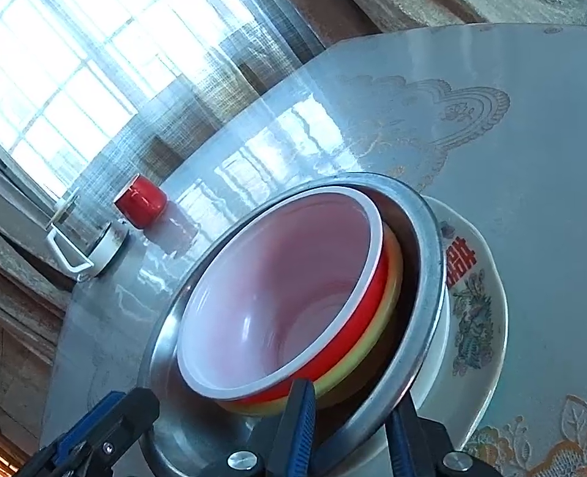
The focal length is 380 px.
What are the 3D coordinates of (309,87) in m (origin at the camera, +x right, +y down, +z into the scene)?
(0.023, -0.297, 0.697)

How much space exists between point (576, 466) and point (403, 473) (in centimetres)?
9.2

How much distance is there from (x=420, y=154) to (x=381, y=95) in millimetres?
187

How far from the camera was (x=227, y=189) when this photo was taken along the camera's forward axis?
0.54 metres

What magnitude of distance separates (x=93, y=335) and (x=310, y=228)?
0.50 meters

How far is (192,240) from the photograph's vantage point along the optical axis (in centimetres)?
49.1

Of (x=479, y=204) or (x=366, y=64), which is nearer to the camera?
(x=479, y=204)

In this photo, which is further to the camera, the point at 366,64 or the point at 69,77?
the point at 69,77

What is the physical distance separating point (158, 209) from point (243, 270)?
55.2cm

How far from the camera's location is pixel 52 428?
1.435ft

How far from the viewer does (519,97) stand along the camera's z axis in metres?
0.28

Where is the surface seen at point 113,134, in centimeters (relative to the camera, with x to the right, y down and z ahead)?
(-73.4, -43.4, 135.8)

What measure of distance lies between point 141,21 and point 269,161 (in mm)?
1003

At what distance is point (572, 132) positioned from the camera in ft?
0.69

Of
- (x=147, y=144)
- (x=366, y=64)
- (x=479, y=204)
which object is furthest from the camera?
(x=147, y=144)

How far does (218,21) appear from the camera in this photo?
1.04 m

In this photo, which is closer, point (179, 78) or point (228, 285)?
point (228, 285)

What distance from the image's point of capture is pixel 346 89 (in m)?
0.55

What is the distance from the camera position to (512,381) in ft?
0.45

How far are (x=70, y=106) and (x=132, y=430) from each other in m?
1.52

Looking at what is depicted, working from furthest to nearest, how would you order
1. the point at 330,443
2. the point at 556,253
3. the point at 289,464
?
the point at 556,253 > the point at 330,443 > the point at 289,464

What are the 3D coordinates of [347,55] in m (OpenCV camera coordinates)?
(0.100, -0.392, 0.725)

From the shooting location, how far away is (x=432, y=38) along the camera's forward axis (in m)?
0.52
